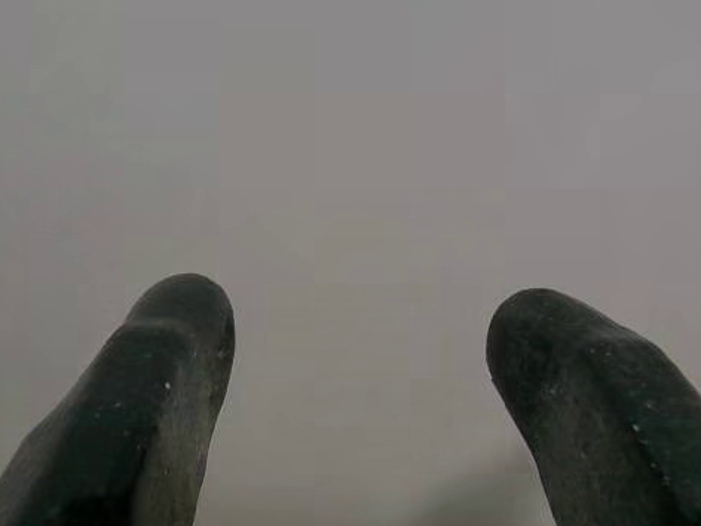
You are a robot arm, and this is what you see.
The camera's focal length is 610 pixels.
Who's closer to the camera, the surface at <609, 424> or the surface at <361, 116>?
surface at <609, 424>

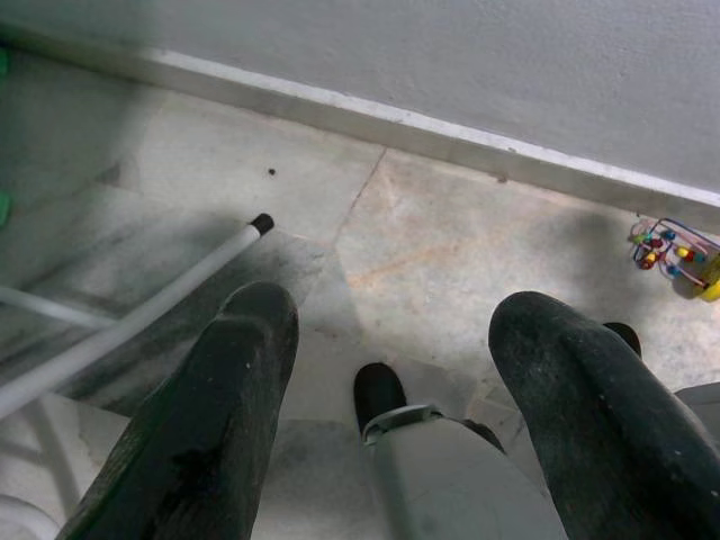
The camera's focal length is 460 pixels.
Who's closer to the camera, the surface at <106, 83> or the surface at <663, 37>?
surface at <663, 37>

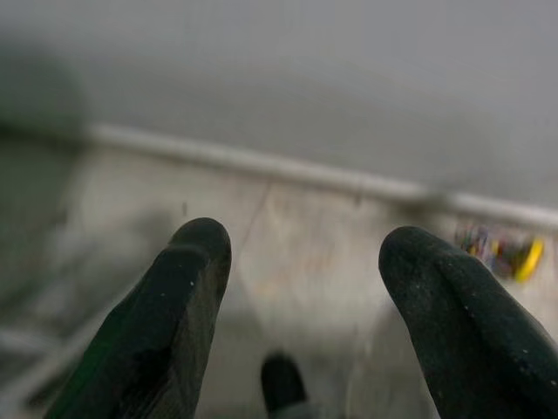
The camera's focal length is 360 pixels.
Who's closer to the camera, the surface at <68, 223> or the surface at <287, 161>?
surface at <287, 161>

